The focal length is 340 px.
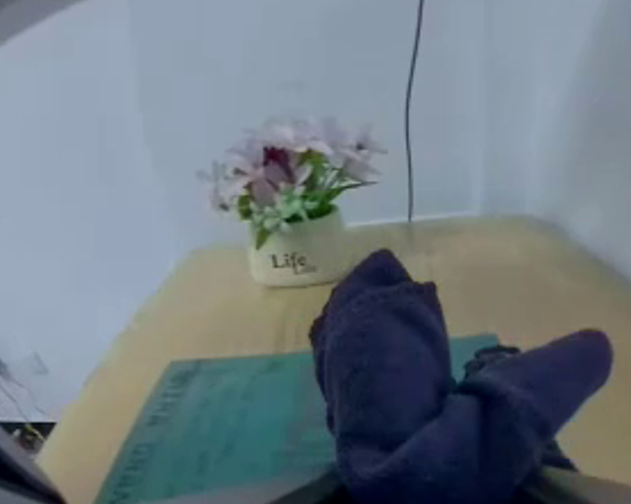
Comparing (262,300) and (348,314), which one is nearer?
(348,314)

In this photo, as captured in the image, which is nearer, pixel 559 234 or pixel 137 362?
pixel 137 362

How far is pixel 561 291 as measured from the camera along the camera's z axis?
311 millimetres

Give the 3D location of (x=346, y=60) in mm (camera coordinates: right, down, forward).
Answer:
(40, -356, 612)

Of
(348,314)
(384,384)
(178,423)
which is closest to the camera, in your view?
(384,384)

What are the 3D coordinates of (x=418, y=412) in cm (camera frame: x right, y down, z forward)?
(2.7, 4.5, 8.7)

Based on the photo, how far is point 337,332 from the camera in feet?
0.371

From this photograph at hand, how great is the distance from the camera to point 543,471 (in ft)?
0.221

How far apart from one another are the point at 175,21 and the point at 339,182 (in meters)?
0.533

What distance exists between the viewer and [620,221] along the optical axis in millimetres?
315

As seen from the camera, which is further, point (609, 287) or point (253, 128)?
point (253, 128)

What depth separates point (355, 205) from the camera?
70.0 cm

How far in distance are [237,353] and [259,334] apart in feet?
0.099

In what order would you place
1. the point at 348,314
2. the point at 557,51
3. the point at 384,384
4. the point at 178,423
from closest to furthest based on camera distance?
the point at 384,384
the point at 348,314
the point at 178,423
the point at 557,51

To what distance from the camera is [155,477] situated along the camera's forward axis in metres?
0.173

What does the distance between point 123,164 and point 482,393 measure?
0.856m

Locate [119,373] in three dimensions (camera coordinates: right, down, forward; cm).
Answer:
(-20.0, 11.2, 32.9)

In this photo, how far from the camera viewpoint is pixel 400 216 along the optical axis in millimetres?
691

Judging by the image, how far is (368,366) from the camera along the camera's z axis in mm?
99

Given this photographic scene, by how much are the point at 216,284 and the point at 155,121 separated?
1.436 feet

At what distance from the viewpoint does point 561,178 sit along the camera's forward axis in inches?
17.74

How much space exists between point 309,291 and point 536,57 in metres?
0.549

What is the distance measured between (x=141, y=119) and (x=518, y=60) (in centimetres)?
74.6
